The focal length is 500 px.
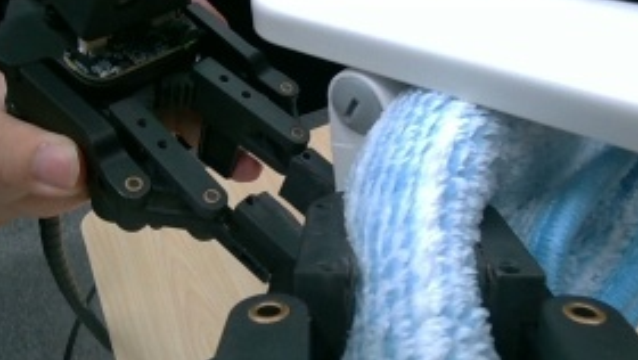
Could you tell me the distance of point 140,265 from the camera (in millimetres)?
465

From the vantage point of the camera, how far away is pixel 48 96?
158 mm

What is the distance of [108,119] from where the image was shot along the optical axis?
16.8 cm

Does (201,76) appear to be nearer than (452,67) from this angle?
No

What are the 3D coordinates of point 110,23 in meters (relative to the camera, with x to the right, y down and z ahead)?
(-0.068, -0.051, 0.170)

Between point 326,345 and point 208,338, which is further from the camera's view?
point 208,338

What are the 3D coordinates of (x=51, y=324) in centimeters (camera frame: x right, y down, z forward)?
(-63.0, 34.4, 120.1)

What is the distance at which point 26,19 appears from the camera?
6.77 inches

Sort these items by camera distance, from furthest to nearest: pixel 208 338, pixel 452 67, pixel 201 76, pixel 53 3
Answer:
pixel 208 338, pixel 201 76, pixel 53 3, pixel 452 67

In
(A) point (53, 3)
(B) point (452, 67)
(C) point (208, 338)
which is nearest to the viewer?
(B) point (452, 67)

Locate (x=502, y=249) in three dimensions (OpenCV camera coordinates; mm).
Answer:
(29, 11, 76)

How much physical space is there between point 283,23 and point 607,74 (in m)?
0.070

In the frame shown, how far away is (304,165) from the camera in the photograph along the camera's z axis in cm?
17.8

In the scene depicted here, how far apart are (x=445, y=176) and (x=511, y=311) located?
0.023m

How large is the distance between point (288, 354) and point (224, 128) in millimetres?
148

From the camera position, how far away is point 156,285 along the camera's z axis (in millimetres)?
445

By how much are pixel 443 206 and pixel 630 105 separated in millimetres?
38

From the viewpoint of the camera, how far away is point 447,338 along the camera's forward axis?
6.7 centimetres

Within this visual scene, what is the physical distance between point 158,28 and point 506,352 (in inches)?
6.50

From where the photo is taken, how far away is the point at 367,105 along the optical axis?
4.38 inches

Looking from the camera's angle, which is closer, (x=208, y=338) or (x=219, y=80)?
(x=219, y=80)

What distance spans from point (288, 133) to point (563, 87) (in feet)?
0.363

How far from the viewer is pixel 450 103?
3.33 inches
